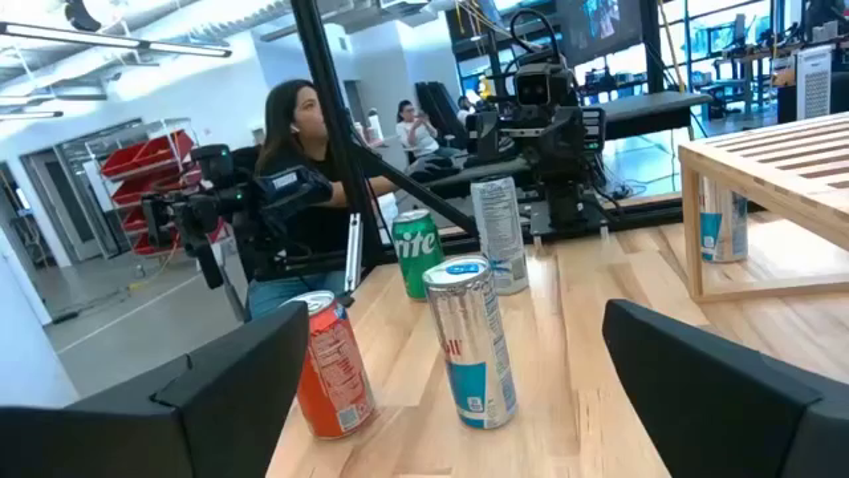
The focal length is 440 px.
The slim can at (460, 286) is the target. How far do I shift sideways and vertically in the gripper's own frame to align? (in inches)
Right by 0.7 in, down by 3.4 in.
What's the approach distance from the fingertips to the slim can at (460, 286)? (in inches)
Roughly 7.4 in.
